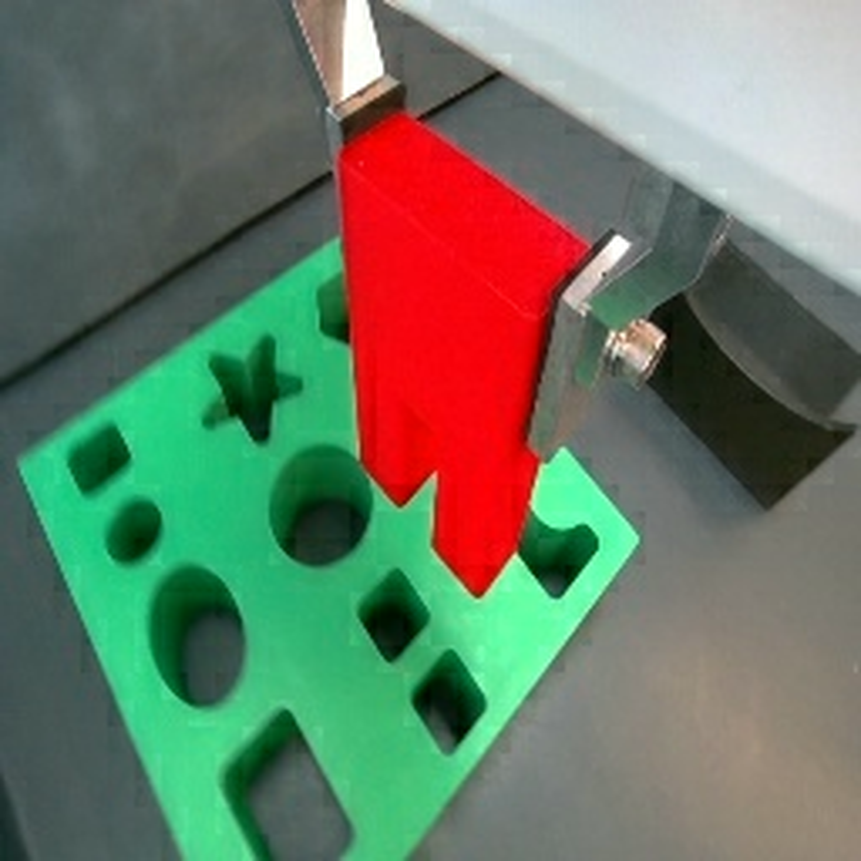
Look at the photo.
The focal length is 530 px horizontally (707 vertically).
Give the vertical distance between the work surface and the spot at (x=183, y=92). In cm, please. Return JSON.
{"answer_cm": 6.8}
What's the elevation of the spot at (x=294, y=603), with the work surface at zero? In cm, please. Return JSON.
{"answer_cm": 5.0}
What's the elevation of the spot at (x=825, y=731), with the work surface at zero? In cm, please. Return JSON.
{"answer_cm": 0.0}
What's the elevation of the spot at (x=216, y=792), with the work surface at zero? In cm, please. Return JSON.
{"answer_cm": 4.9}
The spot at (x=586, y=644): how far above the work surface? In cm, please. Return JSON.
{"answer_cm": 0.0}
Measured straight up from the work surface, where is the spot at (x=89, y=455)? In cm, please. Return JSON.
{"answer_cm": 4.0}
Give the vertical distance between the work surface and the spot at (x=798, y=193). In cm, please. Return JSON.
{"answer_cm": 26.3}
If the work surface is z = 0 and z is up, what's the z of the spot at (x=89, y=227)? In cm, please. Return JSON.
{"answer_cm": 3.9}
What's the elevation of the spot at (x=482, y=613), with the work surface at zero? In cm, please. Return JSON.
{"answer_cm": 5.0}
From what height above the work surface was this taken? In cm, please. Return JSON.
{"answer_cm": 30.0}
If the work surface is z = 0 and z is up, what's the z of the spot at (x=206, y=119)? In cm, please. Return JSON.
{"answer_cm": 5.5}
